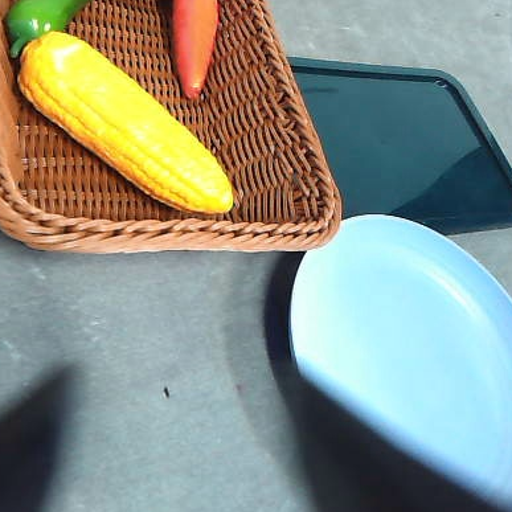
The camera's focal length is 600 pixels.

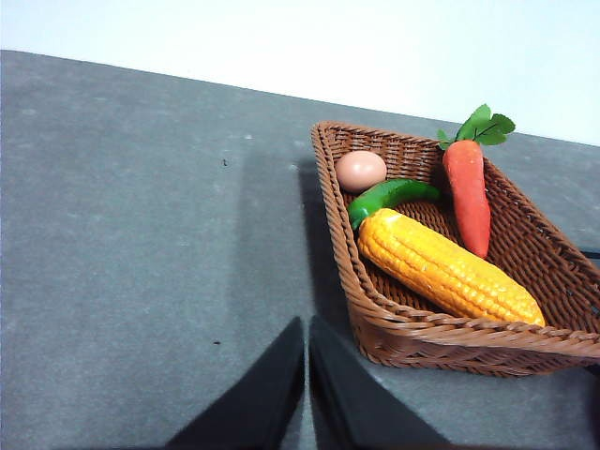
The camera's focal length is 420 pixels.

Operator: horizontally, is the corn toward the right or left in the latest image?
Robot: right
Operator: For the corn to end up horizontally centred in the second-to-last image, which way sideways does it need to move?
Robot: right
